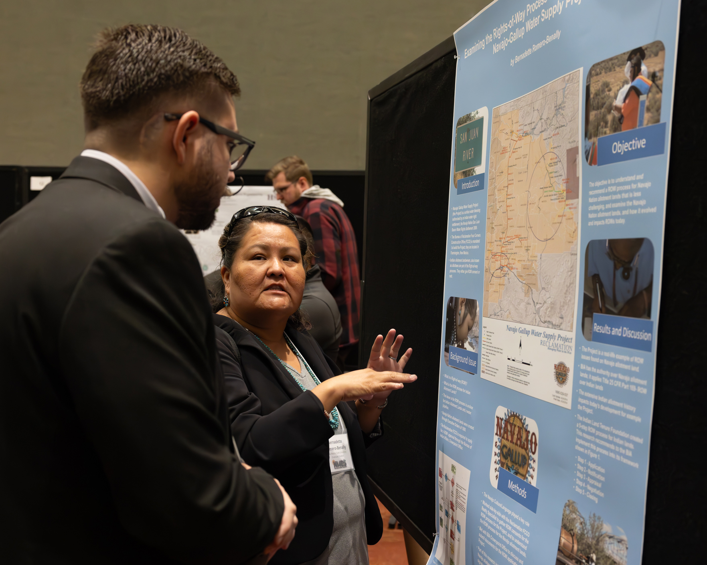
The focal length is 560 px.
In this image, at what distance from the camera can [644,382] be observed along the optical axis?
3.22 ft

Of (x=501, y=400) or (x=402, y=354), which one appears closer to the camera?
(x=501, y=400)

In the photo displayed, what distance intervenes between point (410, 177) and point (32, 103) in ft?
18.6

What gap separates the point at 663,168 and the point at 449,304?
81 cm

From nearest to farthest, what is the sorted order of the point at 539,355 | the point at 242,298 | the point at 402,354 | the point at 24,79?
the point at 539,355 < the point at 242,298 < the point at 402,354 < the point at 24,79

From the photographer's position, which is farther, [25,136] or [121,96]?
[25,136]

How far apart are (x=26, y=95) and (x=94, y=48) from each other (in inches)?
242

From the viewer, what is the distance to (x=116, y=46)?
2.98 ft

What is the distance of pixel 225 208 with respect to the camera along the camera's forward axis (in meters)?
5.09

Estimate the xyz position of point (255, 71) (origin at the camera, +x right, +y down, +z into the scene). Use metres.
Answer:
(-1.05, -2.27, 5.97)

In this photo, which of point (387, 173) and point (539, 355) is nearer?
point (539, 355)

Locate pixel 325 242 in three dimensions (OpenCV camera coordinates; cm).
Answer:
(-18, -26, 367)

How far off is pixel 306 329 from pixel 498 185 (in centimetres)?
91

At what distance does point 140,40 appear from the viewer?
91 cm

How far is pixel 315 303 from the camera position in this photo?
2.88 m

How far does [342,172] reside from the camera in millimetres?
4926

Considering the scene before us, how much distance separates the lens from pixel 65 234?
0.76m

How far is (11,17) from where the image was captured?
5914 millimetres

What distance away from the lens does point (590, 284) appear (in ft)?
3.60

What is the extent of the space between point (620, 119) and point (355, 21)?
5.47m

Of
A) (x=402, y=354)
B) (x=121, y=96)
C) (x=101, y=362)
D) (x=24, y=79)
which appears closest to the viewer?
(x=101, y=362)

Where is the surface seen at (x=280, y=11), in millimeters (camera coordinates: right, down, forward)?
(-769, -2879, 5906)

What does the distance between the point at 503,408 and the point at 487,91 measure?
823 mm
